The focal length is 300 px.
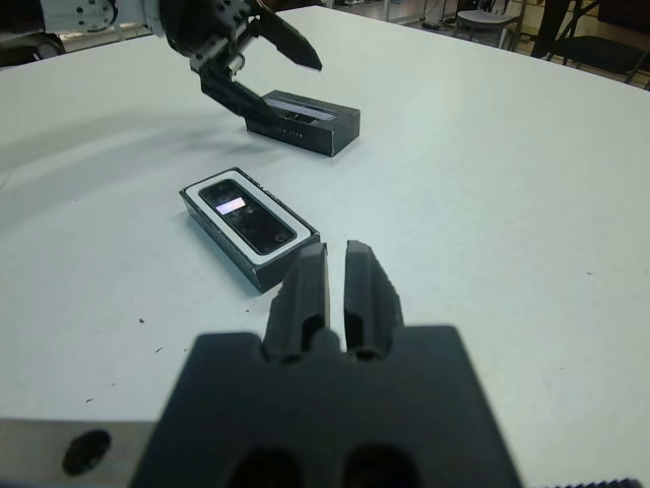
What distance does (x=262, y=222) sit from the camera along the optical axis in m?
0.196

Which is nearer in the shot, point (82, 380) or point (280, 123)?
point (82, 380)

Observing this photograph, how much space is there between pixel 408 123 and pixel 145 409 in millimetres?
348

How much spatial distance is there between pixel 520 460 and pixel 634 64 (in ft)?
8.054

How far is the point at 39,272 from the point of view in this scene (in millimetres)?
195

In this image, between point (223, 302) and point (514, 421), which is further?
point (223, 302)

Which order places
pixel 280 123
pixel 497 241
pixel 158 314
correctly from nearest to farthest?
1. pixel 158 314
2. pixel 497 241
3. pixel 280 123

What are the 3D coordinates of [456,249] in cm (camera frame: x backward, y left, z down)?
(-20.8, -8.4, -0.8)

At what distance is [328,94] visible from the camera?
40.3cm

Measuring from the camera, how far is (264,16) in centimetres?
29.9

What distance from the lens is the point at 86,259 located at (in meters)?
0.202

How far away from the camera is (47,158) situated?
0.295 meters

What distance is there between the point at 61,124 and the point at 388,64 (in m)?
0.457

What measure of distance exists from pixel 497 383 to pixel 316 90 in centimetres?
40.5

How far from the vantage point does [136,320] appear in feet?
0.561

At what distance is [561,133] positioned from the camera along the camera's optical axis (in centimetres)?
32.5

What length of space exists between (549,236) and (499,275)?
6.2 centimetres

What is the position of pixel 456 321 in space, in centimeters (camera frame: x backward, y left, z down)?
(-17.0, -6.8, 3.4)

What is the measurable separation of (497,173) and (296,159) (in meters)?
0.186

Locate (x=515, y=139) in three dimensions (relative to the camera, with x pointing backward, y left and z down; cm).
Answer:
(-31.5, -18.9, -12.7)

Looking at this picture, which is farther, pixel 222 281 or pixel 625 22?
pixel 625 22

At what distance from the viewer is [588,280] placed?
0.190 meters

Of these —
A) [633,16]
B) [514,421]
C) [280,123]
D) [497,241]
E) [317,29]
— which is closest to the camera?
[514,421]
